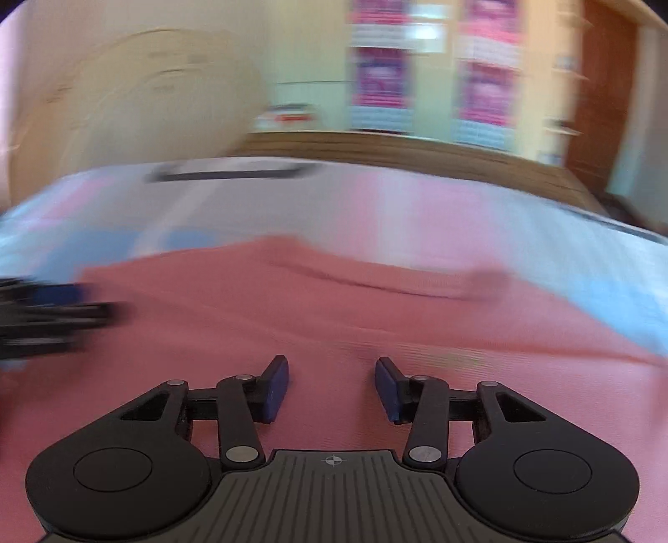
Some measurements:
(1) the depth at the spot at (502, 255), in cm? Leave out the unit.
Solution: 24.0
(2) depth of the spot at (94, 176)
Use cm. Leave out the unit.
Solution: 41.9
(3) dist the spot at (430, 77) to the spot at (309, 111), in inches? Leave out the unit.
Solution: 34.0
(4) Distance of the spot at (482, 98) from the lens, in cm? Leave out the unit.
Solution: 164.3
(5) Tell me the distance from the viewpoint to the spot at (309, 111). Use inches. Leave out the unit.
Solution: 74.3
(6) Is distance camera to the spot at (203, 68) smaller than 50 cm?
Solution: no
